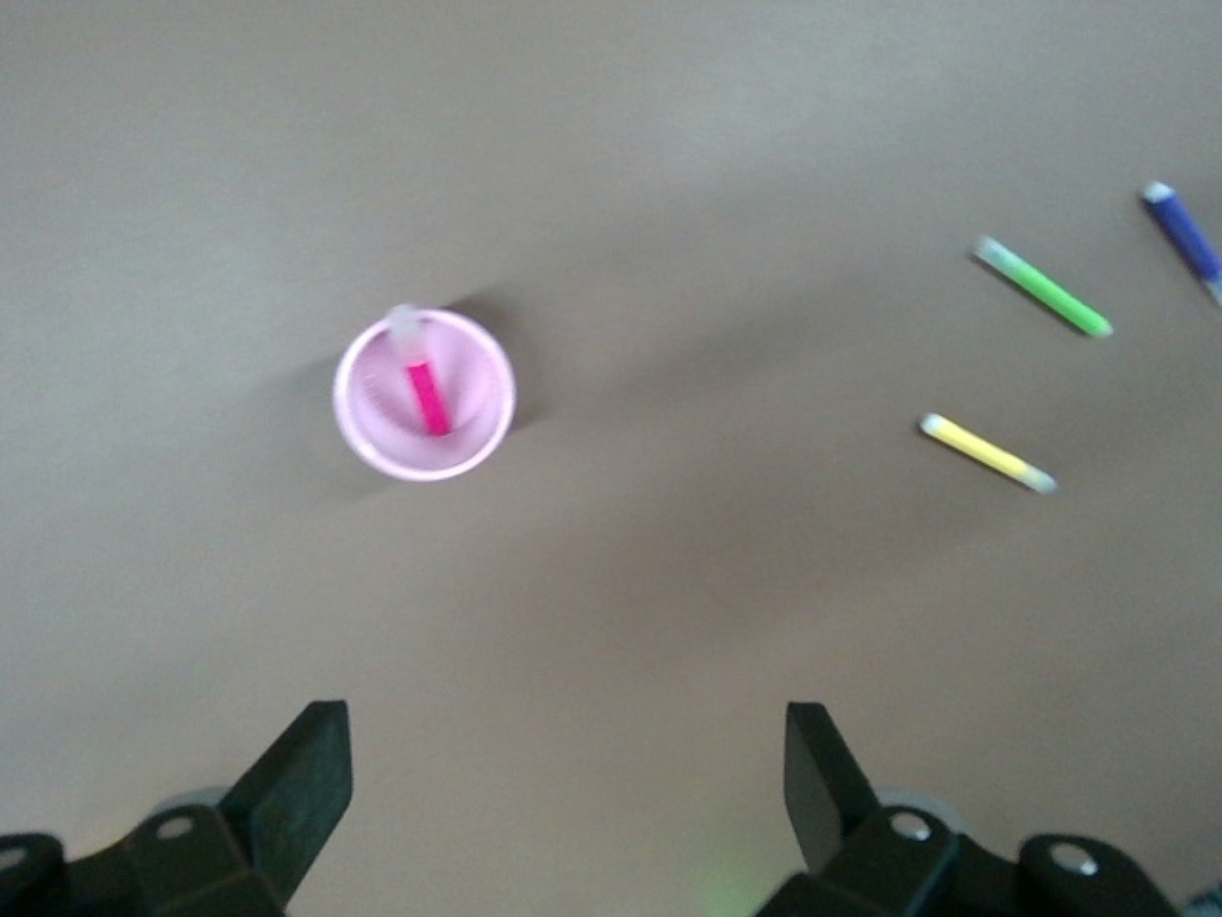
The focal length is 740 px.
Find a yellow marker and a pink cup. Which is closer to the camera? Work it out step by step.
Yellow marker: pixel (936, 425), depth: about 56.3 cm
Pink cup: pixel (401, 459), depth: about 41.4 cm
Depths: 41.4 < 56.3
Closer to the camera: pink cup
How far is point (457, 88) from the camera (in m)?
0.446
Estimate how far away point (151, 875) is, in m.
0.095
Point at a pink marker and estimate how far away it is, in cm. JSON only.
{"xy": [405, 319], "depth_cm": 36.9}
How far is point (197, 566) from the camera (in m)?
0.478
